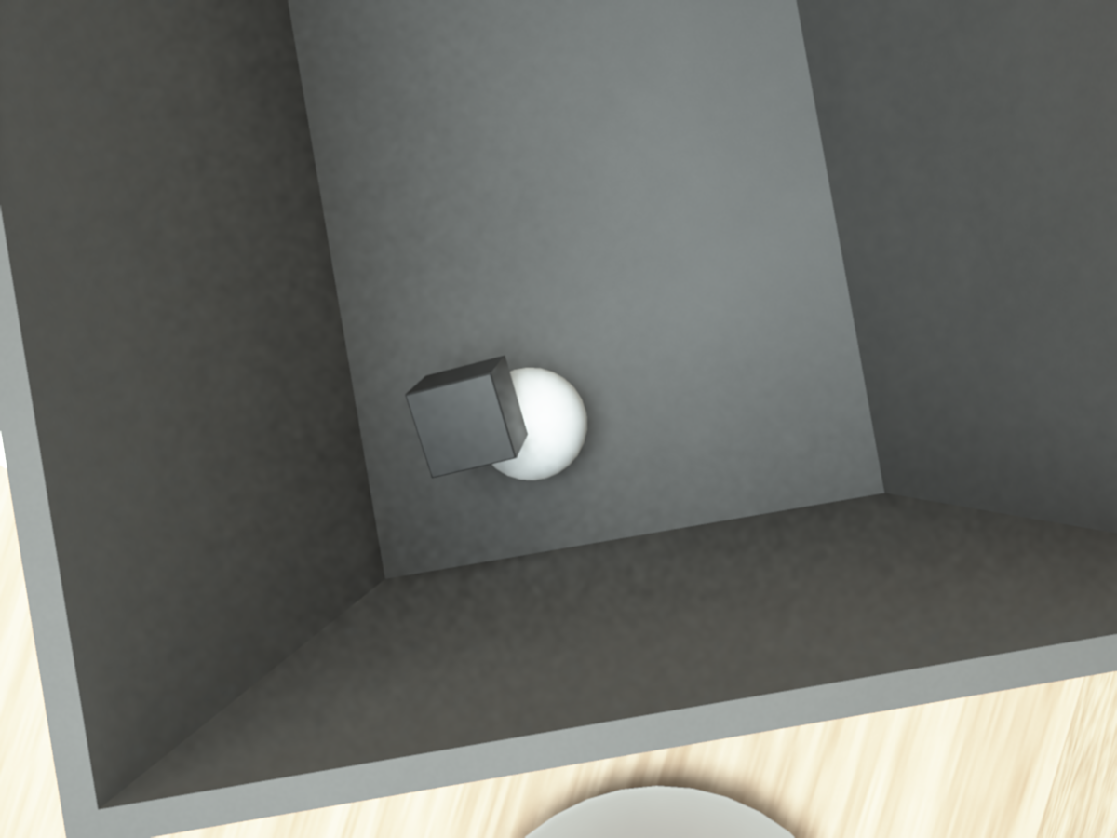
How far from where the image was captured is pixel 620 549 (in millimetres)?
318

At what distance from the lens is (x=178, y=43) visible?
0.733ft

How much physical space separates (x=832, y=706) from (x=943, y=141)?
179 millimetres

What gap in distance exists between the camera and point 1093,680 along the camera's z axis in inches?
47.53

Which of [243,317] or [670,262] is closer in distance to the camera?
[243,317]

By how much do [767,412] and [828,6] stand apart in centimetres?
14.3

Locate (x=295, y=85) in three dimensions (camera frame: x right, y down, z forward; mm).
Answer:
(-96, -122, 343)

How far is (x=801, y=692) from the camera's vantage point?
13.3cm

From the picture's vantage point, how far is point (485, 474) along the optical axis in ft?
1.152

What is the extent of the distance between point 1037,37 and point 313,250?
0.744 feet

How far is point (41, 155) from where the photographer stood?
150 mm

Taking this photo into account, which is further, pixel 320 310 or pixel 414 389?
pixel 320 310

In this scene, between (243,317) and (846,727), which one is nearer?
(243,317)

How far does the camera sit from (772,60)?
35.4 centimetres

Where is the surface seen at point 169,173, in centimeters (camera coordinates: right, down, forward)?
(-8.5, -5.3, 20.4)

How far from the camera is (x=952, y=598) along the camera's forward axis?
0.561 feet

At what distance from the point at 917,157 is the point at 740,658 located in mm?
180
